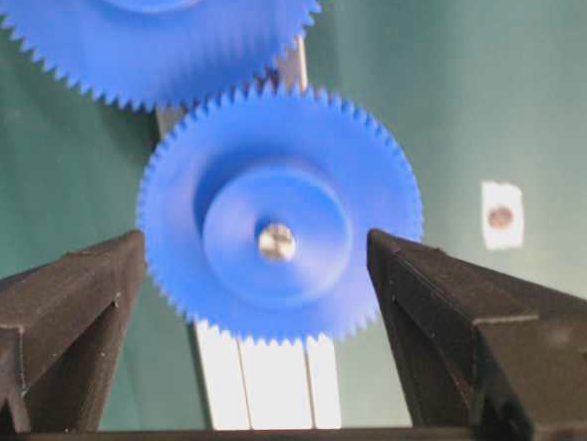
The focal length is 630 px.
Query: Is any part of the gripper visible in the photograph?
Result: Yes, it is.
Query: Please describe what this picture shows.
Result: The picture shows a blue toothed gear with a raised hub mounted on a metal shaft between two dark gripper fingers, with part of another blue gear beside it on a green surface.
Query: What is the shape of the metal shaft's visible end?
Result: Round
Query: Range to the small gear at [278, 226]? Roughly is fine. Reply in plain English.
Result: Roughly 22 cm.
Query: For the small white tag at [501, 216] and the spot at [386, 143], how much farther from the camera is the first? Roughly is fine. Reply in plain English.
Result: Roughly 8 cm farther from the camera.
